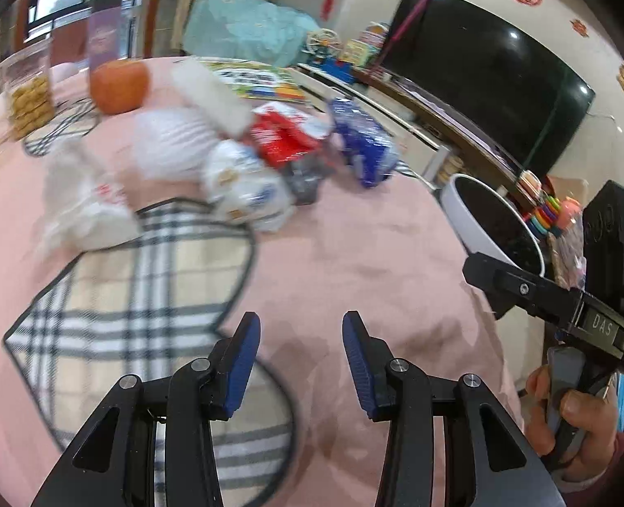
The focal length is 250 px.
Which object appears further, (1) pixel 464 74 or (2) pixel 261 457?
(1) pixel 464 74

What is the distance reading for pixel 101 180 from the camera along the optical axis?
3.98 inches

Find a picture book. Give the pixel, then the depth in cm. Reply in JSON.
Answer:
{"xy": [262, 81], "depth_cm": 32.3}

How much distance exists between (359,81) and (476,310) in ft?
5.181

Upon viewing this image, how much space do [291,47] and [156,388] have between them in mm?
1961

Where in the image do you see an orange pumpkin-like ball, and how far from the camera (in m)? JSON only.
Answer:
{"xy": [120, 87], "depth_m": 0.194}

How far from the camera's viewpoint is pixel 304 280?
164 mm

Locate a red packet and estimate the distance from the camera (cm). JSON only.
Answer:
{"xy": [282, 136], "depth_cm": 17.8}

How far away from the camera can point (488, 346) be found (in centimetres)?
18.0

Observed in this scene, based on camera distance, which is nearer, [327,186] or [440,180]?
[327,186]

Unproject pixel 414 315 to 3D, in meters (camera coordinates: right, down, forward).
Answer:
(0.076, 0.046, 0.174)

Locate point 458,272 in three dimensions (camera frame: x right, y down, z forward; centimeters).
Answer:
(14.7, 1.9, 22.3)

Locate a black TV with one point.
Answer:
[496, 75]

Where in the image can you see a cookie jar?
[28, 95]

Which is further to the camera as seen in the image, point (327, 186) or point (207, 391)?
point (327, 186)

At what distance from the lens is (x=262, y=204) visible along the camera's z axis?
0.158 meters

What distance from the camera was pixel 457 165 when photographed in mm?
1089

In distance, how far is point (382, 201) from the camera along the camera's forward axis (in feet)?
0.825

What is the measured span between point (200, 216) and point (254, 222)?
40 millimetres

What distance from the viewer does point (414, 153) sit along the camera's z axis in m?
1.189

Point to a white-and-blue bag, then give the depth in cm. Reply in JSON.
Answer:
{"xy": [245, 190], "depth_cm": 15.0}

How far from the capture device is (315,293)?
0.527ft

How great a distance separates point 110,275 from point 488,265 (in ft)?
0.739
